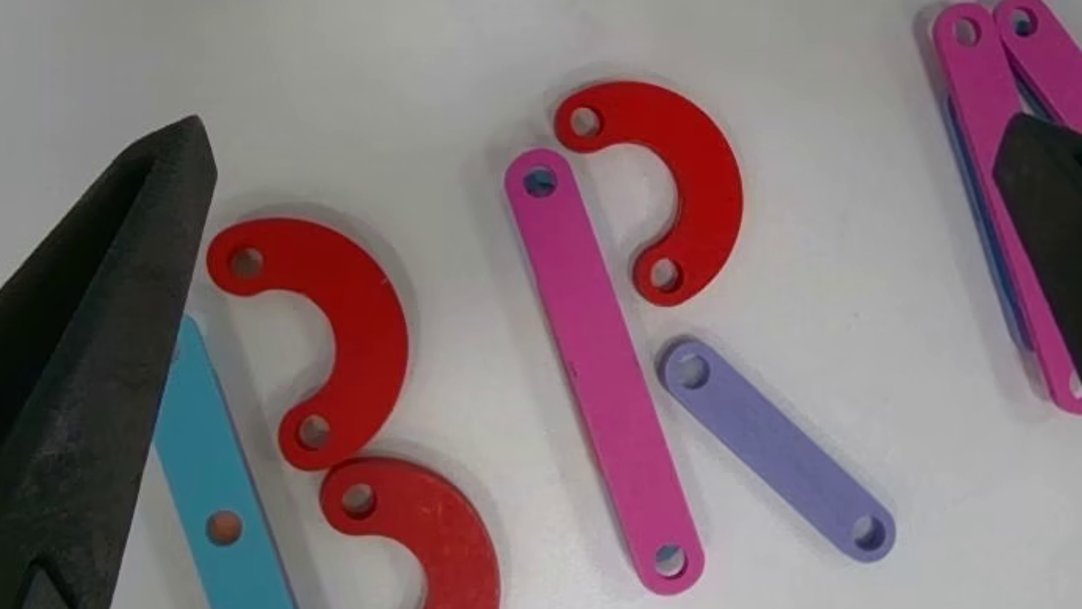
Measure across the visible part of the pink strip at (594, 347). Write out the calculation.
Physical size ≈ 13.1 cm
Endpoints: (528, 153), (679, 591)
Apparent size = √((679 - 528)² + (591 - 153)²) = 463 px
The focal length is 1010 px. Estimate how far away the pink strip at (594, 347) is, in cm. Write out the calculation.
Depth = focal length · physical size / apparent size = 1010 · 13.1 / 463 = 28.6 cm
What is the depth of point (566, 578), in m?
0.288
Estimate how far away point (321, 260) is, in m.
0.281
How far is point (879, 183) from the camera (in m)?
0.313
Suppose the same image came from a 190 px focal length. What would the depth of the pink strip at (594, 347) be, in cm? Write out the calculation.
Depth = focal length · physical size / apparent size = 190 · 13.1 / 463 = 5.4 cm
